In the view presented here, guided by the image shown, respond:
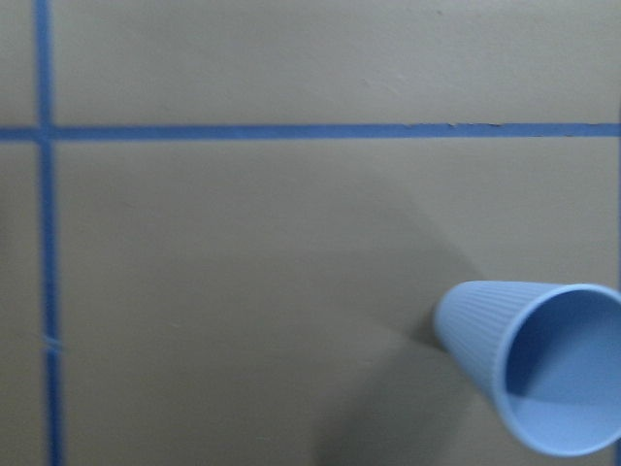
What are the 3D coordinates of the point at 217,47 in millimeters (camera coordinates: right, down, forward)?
(-57, -115, 275)

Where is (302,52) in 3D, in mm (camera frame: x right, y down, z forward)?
(-5, -113, 280)

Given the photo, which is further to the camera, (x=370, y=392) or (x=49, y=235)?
(x=370, y=392)

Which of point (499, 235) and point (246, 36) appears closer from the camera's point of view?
point (246, 36)

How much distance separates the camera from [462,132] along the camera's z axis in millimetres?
292

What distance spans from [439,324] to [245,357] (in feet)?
0.41

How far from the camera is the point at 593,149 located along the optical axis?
0.30 meters

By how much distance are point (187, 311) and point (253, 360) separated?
0.05m

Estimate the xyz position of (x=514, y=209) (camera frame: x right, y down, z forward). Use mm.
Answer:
(135, -17, 299)

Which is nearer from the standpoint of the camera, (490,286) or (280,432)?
(490,286)

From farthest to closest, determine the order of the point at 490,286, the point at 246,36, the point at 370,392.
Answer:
the point at 370,392, the point at 246,36, the point at 490,286

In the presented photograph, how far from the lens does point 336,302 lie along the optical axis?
0.29 meters

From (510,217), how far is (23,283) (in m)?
0.31

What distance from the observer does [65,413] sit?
0.28 metres

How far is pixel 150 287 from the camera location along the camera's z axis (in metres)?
0.28

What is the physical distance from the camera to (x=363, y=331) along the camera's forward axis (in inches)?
11.58

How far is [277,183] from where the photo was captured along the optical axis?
284 mm

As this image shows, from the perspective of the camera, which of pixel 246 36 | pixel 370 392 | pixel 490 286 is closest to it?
pixel 490 286

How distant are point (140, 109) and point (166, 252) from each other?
3.49 inches

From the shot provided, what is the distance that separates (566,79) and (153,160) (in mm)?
271

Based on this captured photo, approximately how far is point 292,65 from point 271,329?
16.6cm

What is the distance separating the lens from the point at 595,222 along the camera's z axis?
0.30 meters

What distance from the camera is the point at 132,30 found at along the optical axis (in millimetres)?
270
